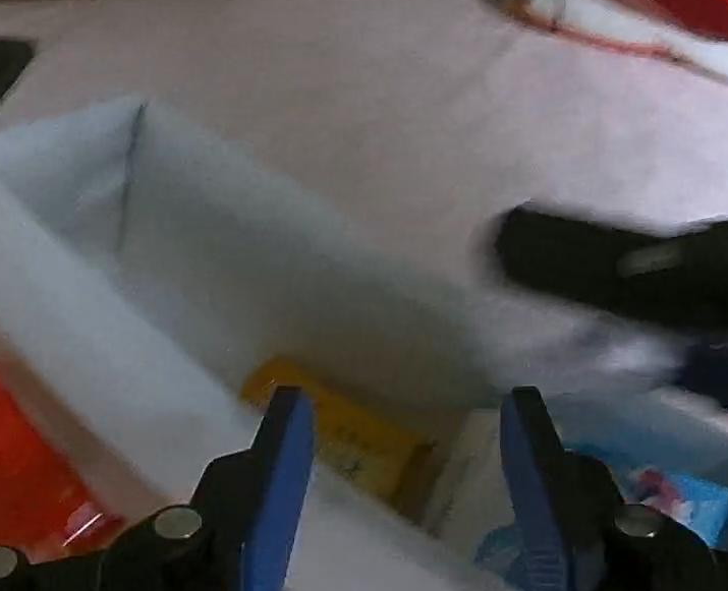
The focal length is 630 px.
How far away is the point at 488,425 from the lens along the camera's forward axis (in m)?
0.236

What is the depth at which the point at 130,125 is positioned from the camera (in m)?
0.261

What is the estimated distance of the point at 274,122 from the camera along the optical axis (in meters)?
0.445

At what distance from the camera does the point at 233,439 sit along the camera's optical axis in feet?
0.542

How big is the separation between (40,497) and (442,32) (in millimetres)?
568

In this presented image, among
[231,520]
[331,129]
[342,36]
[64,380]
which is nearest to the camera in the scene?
[231,520]

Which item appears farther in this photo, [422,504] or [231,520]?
[422,504]

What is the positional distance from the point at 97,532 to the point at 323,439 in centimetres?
10.6

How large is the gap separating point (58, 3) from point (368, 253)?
1.554 feet

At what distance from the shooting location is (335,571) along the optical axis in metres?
0.168

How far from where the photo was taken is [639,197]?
0.479 metres

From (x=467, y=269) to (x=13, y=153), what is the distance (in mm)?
268

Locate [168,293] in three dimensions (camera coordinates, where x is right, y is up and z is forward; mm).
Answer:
(-100, 0, 310)

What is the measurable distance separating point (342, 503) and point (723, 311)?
107 mm

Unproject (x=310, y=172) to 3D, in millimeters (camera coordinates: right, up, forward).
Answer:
(-37, 83, 417)

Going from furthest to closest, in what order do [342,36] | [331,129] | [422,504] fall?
[342,36] → [331,129] → [422,504]

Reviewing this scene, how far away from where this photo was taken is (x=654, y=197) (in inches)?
19.05

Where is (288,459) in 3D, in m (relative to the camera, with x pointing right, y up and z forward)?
(-0.013, -0.028, 0.102)

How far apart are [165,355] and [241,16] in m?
0.474

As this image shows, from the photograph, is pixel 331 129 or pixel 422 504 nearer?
pixel 422 504

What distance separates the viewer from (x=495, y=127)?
50.1cm

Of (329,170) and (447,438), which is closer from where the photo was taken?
(447,438)

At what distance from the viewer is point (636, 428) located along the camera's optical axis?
23.2 centimetres
